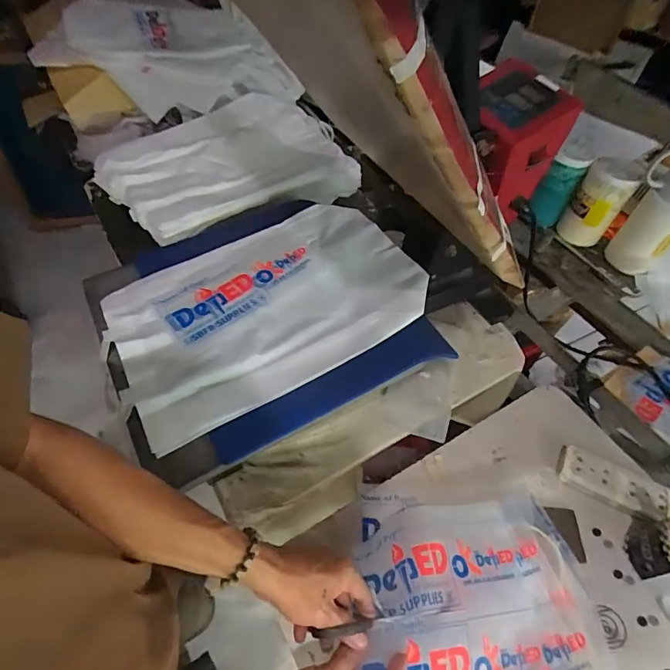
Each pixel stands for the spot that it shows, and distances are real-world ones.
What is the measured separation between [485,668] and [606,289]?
72.2 cm

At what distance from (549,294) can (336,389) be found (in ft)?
1.85

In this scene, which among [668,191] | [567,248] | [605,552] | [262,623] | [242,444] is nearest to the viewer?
[242,444]

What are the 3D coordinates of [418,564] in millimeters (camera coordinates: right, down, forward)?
(96, 263, 499)

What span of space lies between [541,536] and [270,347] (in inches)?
17.03

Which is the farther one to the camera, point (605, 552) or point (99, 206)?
point (99, 206)

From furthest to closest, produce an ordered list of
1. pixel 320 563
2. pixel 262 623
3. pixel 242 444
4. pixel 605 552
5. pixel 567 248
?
pixel 262 623, pixel 567 248, pixel 605 552, pixel 242 444, pixel 320 563

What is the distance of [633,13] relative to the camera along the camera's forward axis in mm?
1828

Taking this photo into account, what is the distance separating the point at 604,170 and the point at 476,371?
473mm

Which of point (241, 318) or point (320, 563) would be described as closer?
point (320, 563)

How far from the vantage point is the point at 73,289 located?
1921mm

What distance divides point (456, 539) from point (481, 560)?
37 millimetres

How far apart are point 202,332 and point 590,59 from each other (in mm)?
1784

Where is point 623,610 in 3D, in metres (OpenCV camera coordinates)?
(0.353, 0.338, 0.534)

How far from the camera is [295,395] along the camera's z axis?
0.55 meters

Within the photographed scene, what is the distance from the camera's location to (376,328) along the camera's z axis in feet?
1.95

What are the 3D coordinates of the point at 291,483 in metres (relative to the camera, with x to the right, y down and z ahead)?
(-0.062, 0.210, 0.617)

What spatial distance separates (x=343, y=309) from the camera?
62.6 centimetres

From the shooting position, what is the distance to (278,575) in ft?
1.36

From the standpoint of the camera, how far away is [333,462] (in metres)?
0.64

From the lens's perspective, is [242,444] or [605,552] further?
[605,552]

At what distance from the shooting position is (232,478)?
24.49 inches

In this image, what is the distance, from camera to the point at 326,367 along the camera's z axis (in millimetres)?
563
